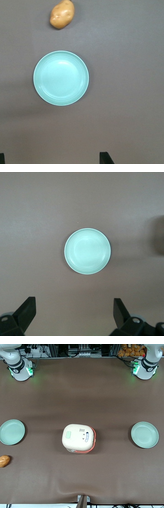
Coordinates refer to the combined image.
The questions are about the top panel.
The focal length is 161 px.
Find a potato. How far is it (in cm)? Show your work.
Position in the image: (62, 14)
Endpoints: (51, 24), (73, 4)
Size in the image = sqrt((73 - 51)**2 + (24 - 4)**2) = 30 px
Physical size ~ 9.3 cm
Depth = focal length * physical size / size in the image = 161 * 9.3 / 30 = 49.9 cm
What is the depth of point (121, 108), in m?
0.623
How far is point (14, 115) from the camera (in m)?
0.626
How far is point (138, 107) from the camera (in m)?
0.623
